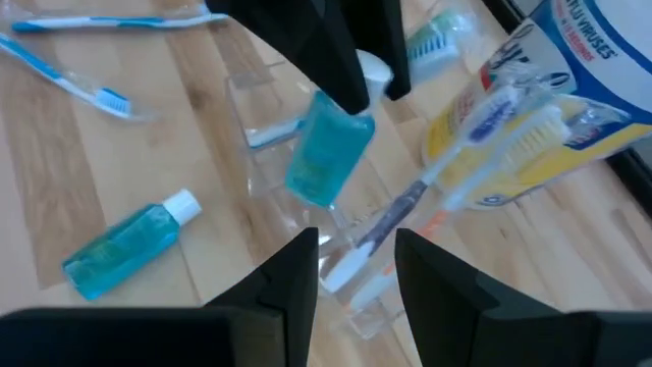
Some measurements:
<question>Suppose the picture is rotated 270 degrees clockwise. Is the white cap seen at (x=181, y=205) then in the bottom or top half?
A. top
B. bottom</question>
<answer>B.</answer>
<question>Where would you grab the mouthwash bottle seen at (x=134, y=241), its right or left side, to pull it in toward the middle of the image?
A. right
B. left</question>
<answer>A.</answer>
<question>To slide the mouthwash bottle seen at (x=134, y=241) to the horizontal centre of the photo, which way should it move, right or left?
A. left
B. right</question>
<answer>B.</answer>
